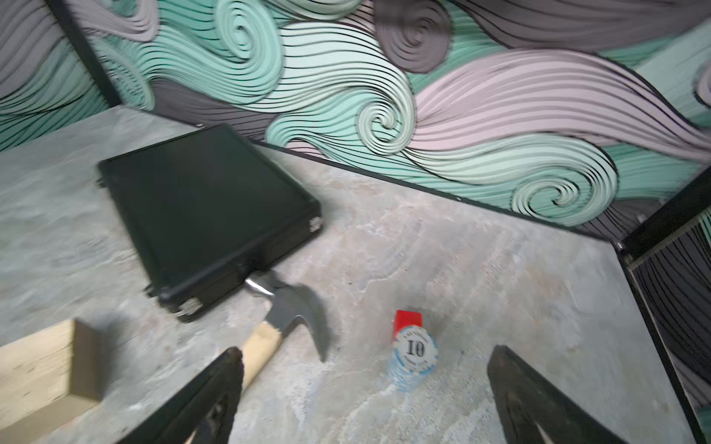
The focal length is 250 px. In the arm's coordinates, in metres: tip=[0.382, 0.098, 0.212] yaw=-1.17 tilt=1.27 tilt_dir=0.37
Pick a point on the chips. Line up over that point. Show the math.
Chips: at (413, 355)
Going straight down, the gripper lands at: (339, 442)
Gap right in the image ≈ 0.064 m
Gap up in the image ≈ 0.053 m
Image right, in the arm's axes = (cos(yaw), sin(yaw)) = (cos(-1.17), sin(-1.17)) = (0.390, -0.921)
Image up, in the arm's axes = (-sin(yaw), cos(yaw)) = (0.921, 0.390)
Move = gap right · image right + gap up · image up = 0.064 · (0.390, -0.921) + 0.053 · (0.921, 0.390) = (0.074, -0.038) m
New position = tip + move = (0.382, 0.098) + (0.074, -0.038) = (0.456, 0.060) m
Distance to move = √(0.074² + (-0.038)²) = 0.083 m
Lined up before the move (within 0.02 m)? 0.083 ≥ 0.02, so no
